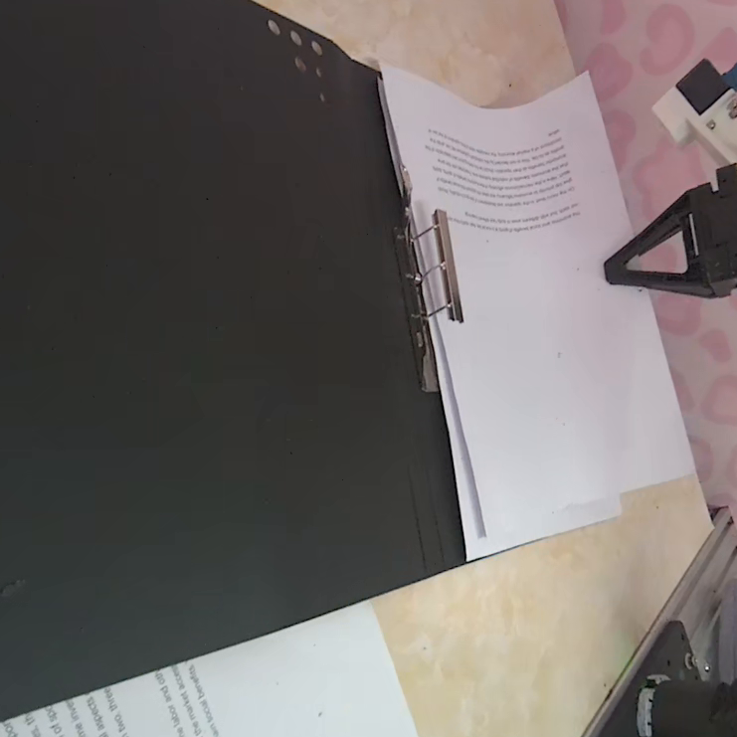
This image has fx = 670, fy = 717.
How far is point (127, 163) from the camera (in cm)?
29.6
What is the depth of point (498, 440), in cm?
45.9
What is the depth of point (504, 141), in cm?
54.0
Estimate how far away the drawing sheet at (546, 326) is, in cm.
51.7
